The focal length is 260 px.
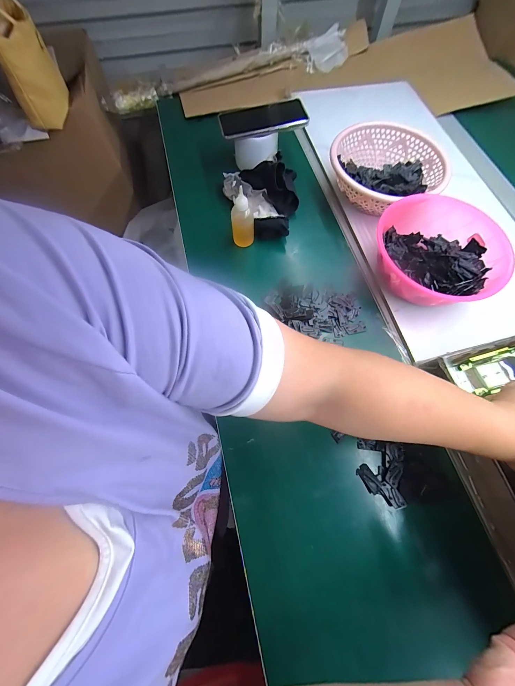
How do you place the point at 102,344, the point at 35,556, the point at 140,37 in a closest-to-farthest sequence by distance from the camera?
the point at 102,344
the point at 35,556
the point at 140,37

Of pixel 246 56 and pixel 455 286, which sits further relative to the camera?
pixel 246 56

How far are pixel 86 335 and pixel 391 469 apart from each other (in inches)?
14.92

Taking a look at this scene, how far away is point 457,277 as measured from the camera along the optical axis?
40.6cm

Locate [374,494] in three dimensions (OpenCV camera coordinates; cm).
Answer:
(15.2, 19.7, 34.2)

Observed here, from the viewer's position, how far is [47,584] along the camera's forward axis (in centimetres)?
16.7

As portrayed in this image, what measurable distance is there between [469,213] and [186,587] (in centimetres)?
61.0

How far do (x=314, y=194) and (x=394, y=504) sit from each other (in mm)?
539

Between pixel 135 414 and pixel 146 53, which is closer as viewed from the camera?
pixel 135 414

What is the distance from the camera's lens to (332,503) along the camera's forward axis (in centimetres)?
34.1

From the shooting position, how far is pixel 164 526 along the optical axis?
23.9 centimetres

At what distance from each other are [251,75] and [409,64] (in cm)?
40.7

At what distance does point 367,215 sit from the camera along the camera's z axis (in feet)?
1.612

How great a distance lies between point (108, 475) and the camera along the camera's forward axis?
0.176 metres

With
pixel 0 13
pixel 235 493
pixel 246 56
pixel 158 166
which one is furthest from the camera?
pixel 158 166

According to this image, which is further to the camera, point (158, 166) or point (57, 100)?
point (158, 166)

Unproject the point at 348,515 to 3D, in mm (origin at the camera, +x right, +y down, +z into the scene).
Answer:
(115, 218, 333)

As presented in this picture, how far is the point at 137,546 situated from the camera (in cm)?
21.6

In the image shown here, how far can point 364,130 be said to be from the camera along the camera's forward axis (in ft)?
1.638

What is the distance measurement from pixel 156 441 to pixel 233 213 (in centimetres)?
37.4

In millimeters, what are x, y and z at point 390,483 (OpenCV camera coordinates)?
(172, 182, 342)

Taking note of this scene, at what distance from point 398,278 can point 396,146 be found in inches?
12.38

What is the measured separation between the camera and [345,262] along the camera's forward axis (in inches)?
19.99
